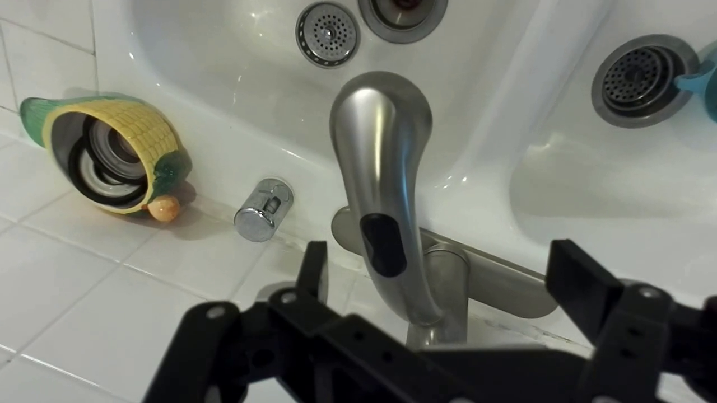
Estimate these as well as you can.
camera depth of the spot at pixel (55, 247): 401mm.
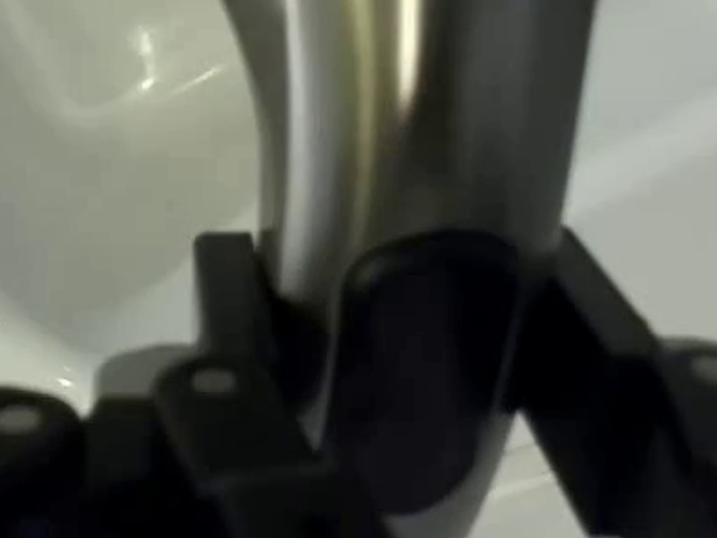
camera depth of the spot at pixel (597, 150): 511mm.
